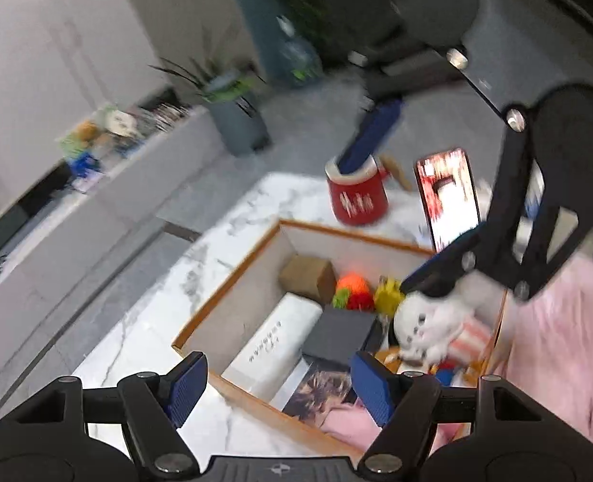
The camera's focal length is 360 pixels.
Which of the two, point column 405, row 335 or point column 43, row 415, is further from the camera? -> point column 405, row 335
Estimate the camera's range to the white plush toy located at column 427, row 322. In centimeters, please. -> approximately 32.8 cm
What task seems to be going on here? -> Packing or unpacking a box of items
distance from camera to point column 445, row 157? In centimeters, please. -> approximately 37.6 cm
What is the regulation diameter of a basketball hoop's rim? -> About 18 inches (46 cm)
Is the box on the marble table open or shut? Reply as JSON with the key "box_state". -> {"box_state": "open"}
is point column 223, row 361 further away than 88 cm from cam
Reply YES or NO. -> NO
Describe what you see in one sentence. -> An open box holding a plush toy, a long white case and other small items sits on a white marble-patterned table near a red mug and a lit phone, with black gripper parts in the foreground.
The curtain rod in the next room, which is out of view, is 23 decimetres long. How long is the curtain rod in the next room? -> 23 decimetres
